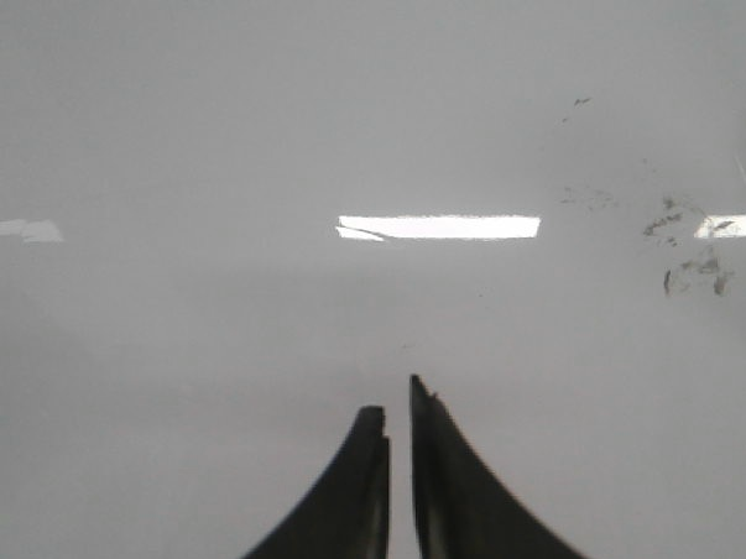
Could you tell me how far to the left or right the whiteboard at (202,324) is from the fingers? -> 11.9 centimeters to the left
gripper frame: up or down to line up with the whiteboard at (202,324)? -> down
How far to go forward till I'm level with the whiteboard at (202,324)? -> ~23.8 centimeters
